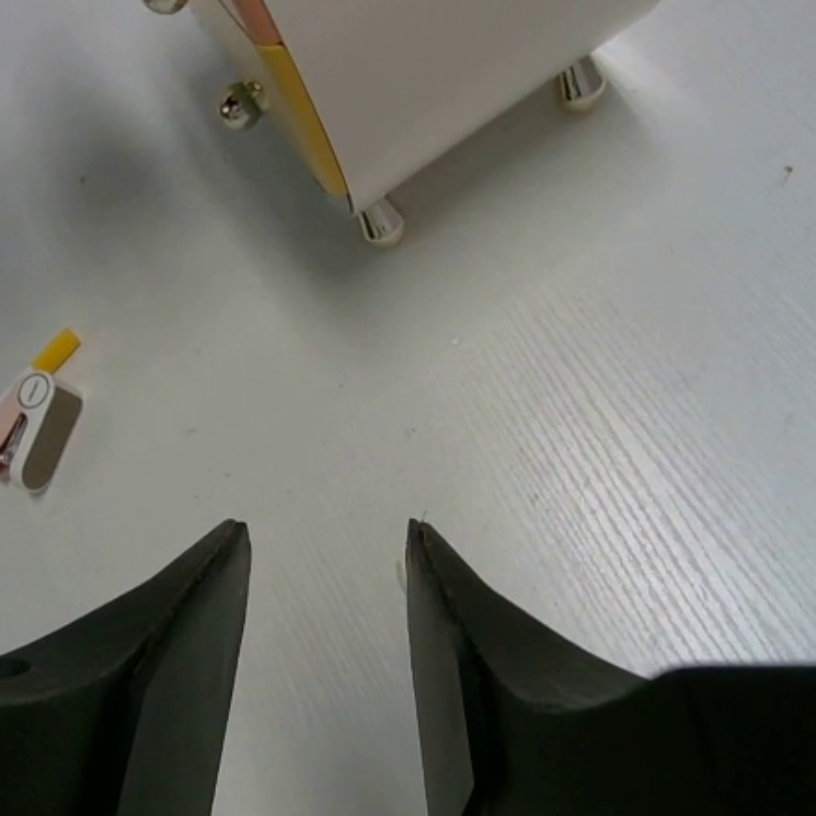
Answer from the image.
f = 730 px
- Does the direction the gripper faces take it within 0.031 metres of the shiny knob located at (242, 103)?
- No
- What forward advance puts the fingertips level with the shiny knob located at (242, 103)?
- 0.291 metres in the pointing direction.
